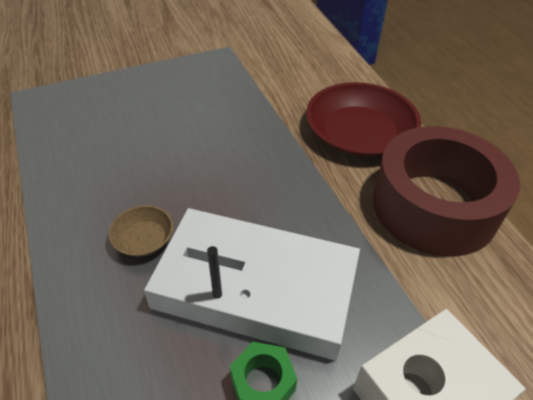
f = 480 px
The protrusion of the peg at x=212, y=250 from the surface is 53 mm.
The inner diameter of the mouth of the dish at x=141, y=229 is 48 mm.
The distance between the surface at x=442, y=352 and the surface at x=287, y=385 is 100 mm.
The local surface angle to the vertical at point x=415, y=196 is 90 degrees.
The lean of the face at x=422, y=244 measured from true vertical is 0 degrees.
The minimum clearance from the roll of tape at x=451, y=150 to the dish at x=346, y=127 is 5 mm.
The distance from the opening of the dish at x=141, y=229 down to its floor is 11 mm.
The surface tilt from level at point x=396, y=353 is 0 degrees.
